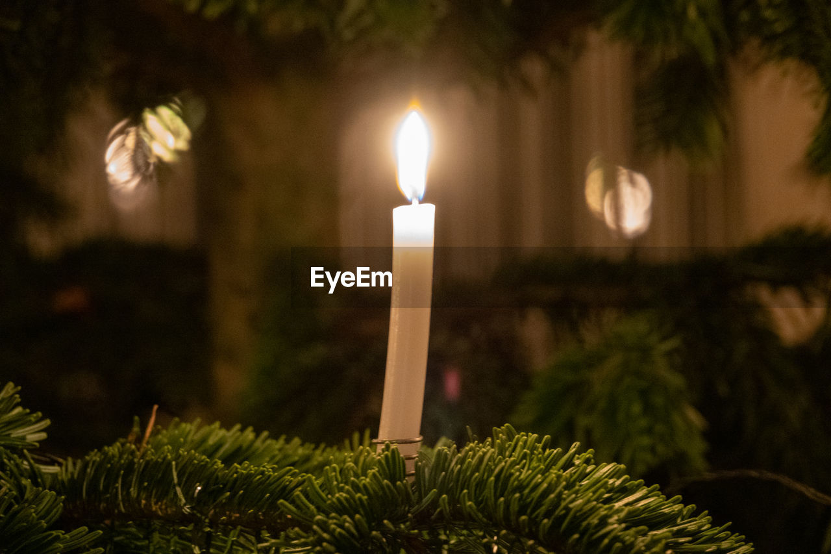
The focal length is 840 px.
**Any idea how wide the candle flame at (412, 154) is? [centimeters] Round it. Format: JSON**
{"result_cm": 1}

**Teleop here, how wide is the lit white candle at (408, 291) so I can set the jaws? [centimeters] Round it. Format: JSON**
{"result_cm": 1}

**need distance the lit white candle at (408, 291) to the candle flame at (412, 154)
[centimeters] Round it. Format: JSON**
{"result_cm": 5}

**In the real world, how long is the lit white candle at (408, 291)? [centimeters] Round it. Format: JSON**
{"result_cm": 10}

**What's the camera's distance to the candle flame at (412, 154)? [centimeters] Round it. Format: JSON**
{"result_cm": 27}

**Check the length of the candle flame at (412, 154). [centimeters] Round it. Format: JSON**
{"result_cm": 3}

